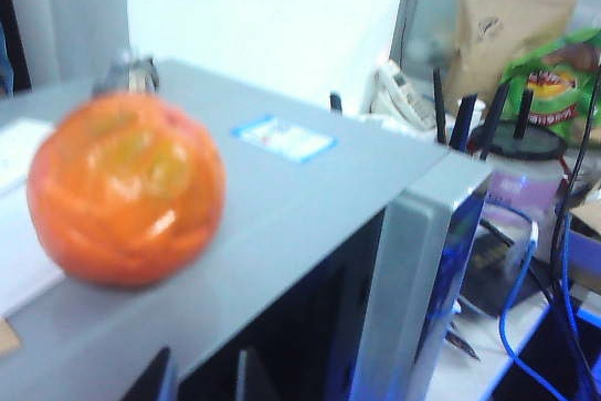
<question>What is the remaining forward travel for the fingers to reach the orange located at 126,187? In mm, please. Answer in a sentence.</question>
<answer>It's 82 millimeters.</answer>
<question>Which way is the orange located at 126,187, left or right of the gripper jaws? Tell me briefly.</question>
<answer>Going by the photo, left.</answer>
